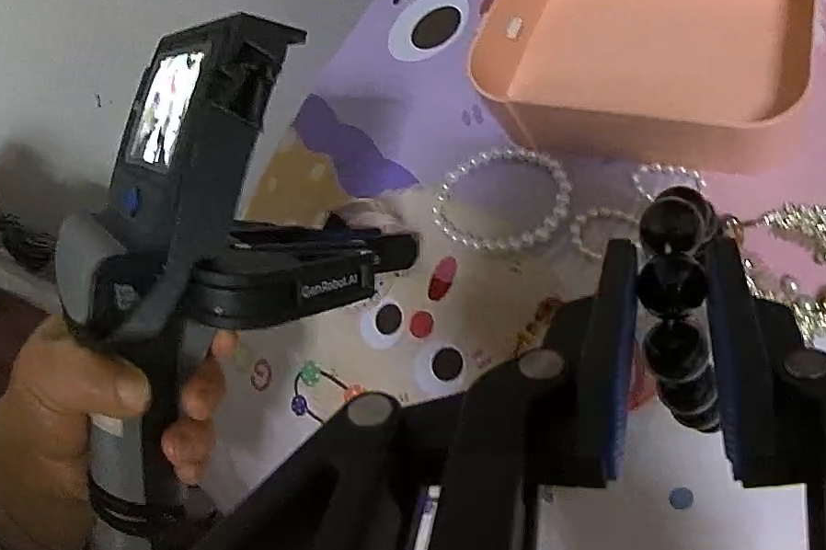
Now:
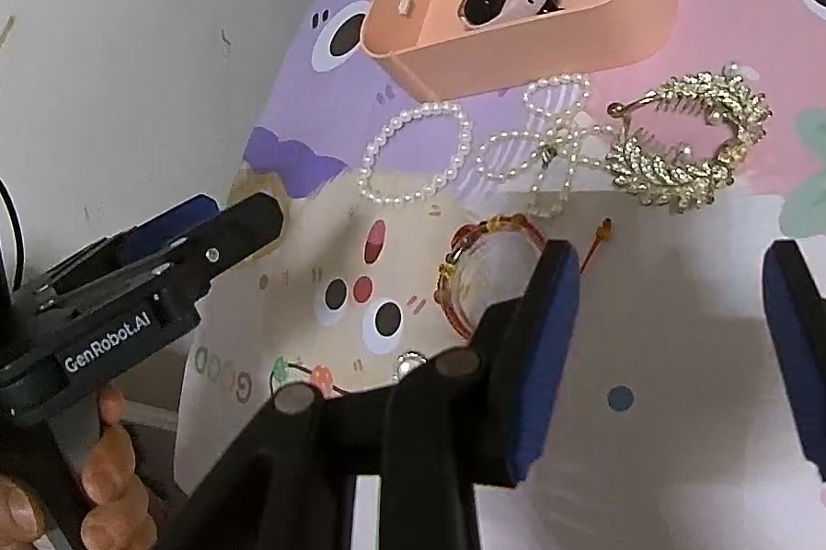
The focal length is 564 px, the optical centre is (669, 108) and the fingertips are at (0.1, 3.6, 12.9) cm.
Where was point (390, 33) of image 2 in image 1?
[495, 59]
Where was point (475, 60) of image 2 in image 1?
[589, 124]
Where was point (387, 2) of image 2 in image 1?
[498, 24]
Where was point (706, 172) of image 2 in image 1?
[810, 316]
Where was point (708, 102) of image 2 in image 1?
[823, 244]
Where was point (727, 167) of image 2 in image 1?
out of view
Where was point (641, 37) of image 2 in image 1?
[766, 148]
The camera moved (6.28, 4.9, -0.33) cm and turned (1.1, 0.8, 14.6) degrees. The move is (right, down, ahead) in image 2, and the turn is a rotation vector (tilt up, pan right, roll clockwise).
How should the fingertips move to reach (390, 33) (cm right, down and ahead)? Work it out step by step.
Match in image 1: (495, 59)
Lens distortion: too large to triangulate
Depth: about 30.4 cm
Right of the camera: about -16.6 cm
Down from the camera: about -4.5 cm
From the fingertips = (right, down, depth) - fingertips = (-16.6, -4.5, 30.4) - (0.1, 3.6, 12.9) = (-16.7, -8.1, 17.5) cm
If I closed now, would that point be between the fingertips? no
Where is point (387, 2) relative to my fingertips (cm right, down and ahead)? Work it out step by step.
Match in image 1: (498, 24)
Lens distortion: too large to triangulate
Depth: about 30.6 cm
Right of the camera: about -17.0 cm
Down from the camera: about -6.4 cm
From the fingertips = (right, down, depth) - fingertips = (-17.0, -6.4, 30.6) - (0.1, 3.6, 12.9) = (-17.1, -10.0, 17.7) cm
If I closed now, would that point be between the fingertips? no
